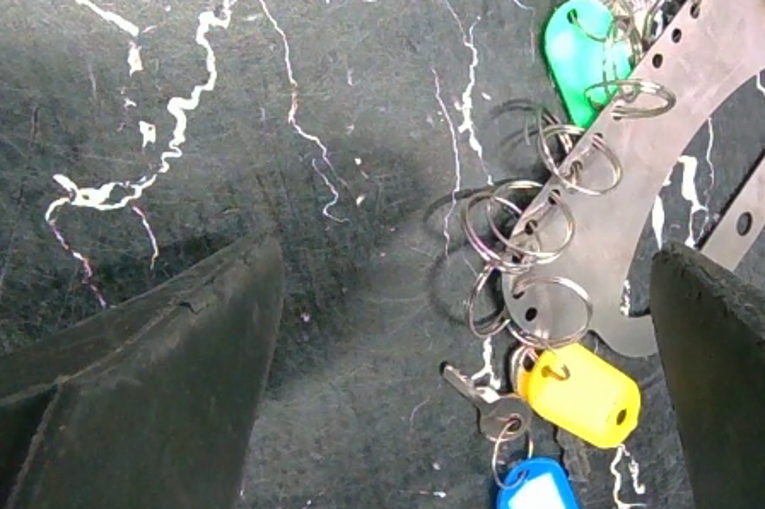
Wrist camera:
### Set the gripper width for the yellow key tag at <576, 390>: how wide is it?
2.2 cm.

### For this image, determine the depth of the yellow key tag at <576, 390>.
20.7 cm.

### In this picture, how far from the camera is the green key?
19.8 cm.

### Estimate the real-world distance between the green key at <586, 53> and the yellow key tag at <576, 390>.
9.3 cm.

